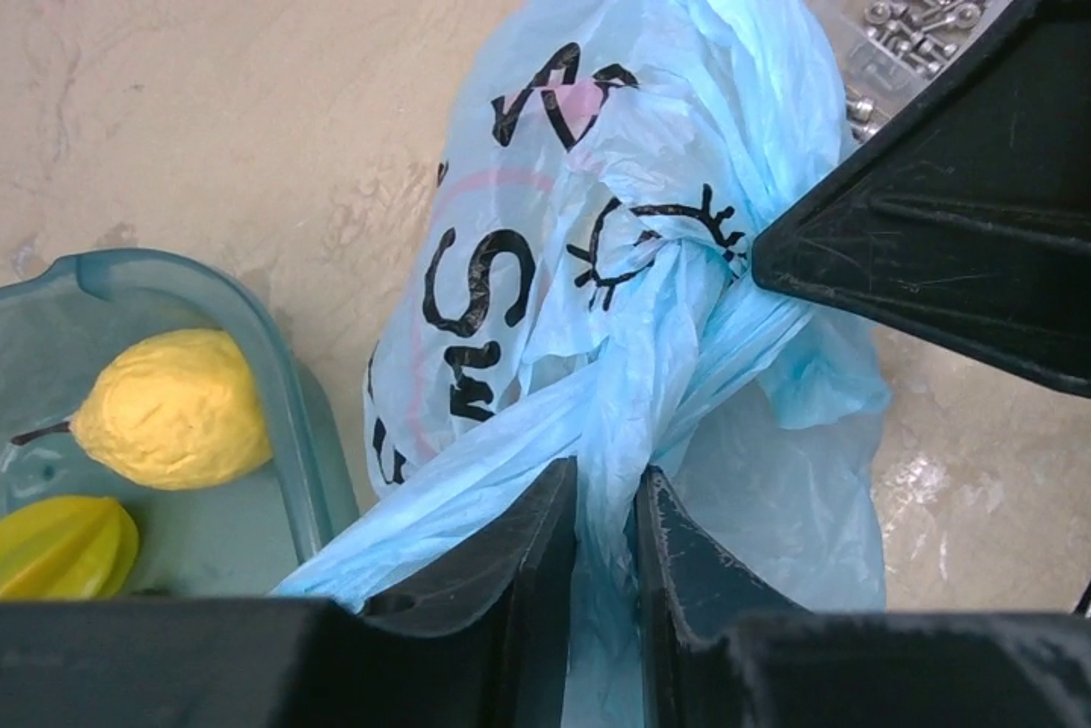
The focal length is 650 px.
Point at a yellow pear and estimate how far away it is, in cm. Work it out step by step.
Location: (165, 423)
Endpoints: (120, 353), (151, 487)
Size in the image = sqrt((151 - 120)^2 + (487 - 353)^2) = 138 px
True size ≈ 5.9 cm
Distance from the camera = focal length * true size / size in the image = 650 * 5.9 / 138 = 27.8 cm
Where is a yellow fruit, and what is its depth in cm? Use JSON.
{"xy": [62, 545], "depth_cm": 29.5}
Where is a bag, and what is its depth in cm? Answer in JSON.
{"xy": [647, 125], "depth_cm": 14.9}
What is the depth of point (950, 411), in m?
0.313
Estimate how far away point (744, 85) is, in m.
0.151
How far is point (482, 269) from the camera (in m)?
0.164
